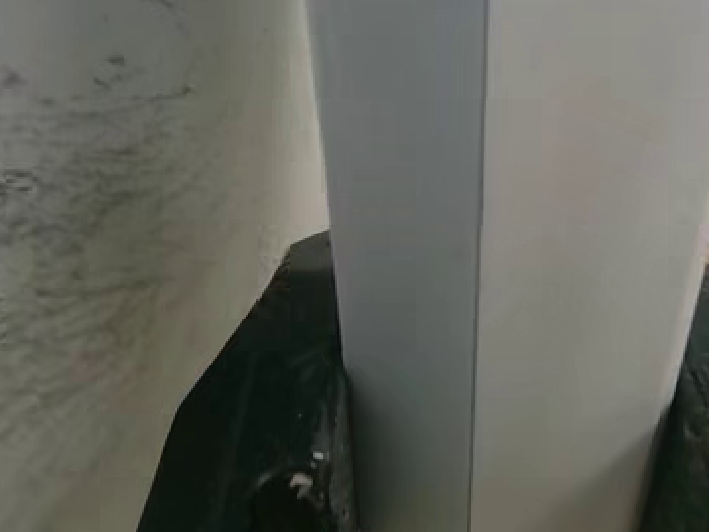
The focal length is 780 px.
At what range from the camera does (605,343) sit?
60mm

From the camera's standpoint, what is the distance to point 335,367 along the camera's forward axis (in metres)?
0.067

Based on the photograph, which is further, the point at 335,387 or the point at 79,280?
the point at 79,280

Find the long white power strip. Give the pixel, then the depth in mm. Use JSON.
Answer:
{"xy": [554, 117], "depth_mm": 51}

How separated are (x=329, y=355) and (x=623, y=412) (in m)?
0.025

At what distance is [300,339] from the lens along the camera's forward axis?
70 millimetres

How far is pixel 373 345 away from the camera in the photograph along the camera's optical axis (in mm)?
64

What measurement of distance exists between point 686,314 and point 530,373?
13mm

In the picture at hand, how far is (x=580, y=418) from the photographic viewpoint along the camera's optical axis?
6.3 cm

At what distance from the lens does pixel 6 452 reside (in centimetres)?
10.0

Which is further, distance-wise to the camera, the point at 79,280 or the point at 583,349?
the point at 79,280

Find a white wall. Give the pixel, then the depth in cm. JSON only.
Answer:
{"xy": [24, 154], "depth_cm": 8.9}

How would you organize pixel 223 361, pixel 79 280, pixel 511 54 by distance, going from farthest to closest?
pixel 79 280, pixel 223 361, pixel 511 54

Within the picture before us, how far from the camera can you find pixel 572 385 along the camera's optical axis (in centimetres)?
6.1

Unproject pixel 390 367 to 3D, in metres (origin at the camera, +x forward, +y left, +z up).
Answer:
(0.064, -0.003, -0.008)

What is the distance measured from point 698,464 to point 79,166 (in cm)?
7.6

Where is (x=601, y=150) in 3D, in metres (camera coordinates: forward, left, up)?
(0.053, -0.017, 0.008)

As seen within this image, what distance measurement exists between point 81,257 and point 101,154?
0.013 m

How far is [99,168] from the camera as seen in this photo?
0.101 meters
